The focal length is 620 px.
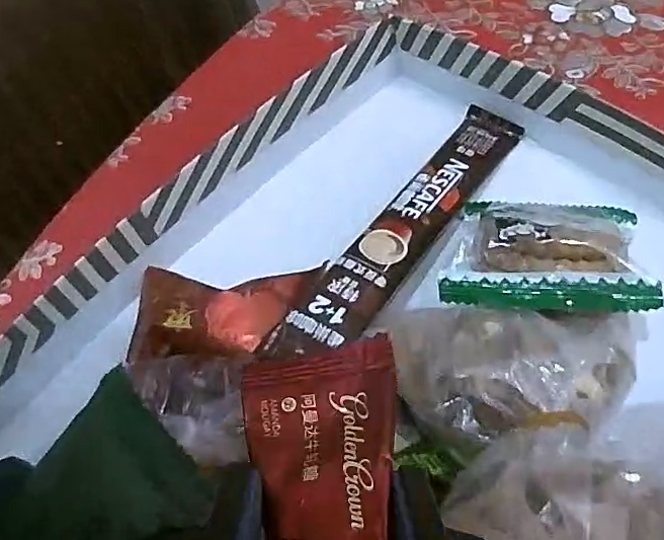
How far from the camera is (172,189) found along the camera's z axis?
238mm

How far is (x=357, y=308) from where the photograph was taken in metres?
0.200

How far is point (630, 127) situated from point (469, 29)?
0.133m

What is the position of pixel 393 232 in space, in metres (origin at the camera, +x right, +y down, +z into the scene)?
(0.021, -0.013, 0.218)

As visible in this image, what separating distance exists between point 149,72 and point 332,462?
0.527 metres

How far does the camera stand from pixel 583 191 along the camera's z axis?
0.767 ft

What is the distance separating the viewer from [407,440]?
16.4cm

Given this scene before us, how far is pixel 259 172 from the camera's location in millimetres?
267

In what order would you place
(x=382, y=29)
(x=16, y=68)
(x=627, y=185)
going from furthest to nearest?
(x=16, y=68)
(x=382, y=29)
(x=627, y=185)

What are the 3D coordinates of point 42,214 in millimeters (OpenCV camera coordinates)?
(-258, -55, 515)

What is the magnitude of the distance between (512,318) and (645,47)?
0.205 meters

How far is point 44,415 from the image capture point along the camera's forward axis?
23.0cm

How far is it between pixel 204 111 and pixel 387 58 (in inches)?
3.90

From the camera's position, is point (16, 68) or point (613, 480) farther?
point (16, 68)

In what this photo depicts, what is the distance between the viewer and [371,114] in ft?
0.928

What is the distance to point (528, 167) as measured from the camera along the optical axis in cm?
24.6

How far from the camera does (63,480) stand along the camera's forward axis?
5.81 inches

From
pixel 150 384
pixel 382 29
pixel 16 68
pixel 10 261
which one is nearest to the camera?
pixel 150 384

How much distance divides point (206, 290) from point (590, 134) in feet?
0.511

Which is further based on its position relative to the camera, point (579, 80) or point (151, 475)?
point (579, 80)

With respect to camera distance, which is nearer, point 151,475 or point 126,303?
point 151,475

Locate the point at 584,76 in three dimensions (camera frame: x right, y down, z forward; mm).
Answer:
(121, -96, 276)

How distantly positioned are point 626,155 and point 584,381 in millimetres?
106
